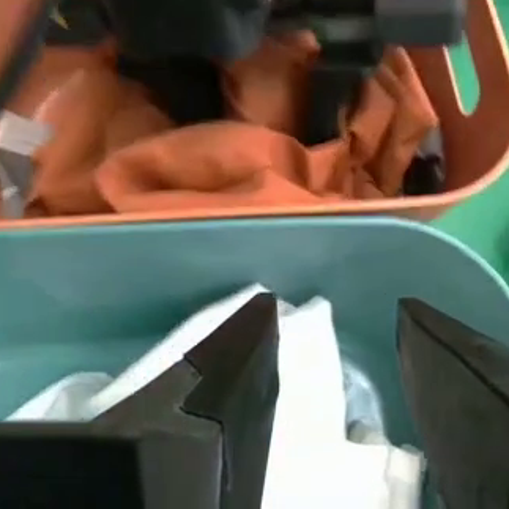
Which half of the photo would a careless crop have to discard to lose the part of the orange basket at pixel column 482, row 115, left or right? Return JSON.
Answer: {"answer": "right"}
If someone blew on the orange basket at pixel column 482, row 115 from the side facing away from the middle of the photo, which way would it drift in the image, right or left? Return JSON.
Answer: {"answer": "left"}
